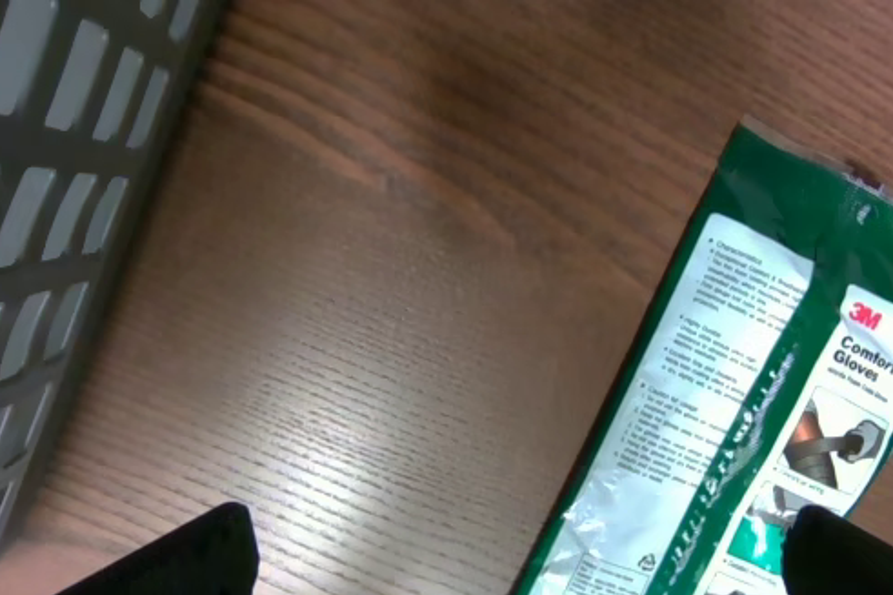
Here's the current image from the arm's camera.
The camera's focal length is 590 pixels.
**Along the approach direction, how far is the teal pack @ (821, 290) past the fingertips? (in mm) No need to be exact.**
166 mm

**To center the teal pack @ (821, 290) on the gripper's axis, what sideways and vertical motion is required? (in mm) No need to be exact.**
right by 133 mm, down by 25 mm

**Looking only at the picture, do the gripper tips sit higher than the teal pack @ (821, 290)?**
no

